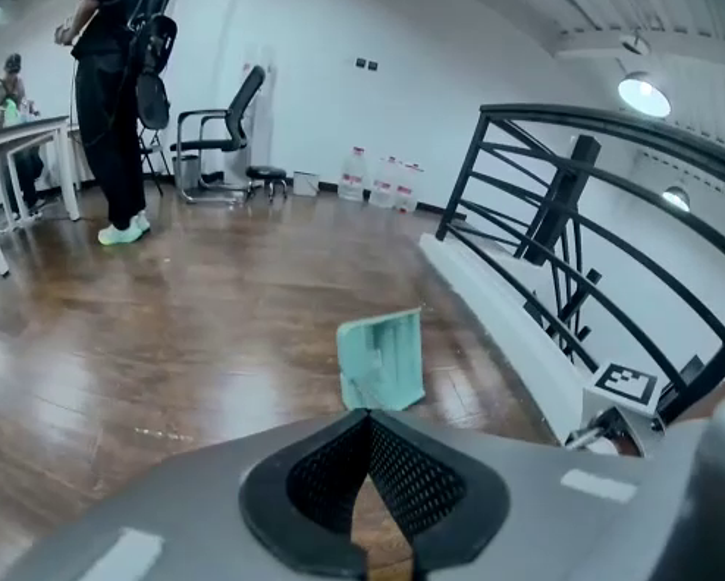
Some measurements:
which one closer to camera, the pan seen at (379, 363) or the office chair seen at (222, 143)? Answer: pan
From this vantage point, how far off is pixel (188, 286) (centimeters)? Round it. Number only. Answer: 64
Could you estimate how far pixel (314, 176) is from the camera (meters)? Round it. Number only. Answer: 1.75
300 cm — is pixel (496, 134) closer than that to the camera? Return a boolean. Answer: True
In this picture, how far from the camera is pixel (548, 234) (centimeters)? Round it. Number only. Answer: 143
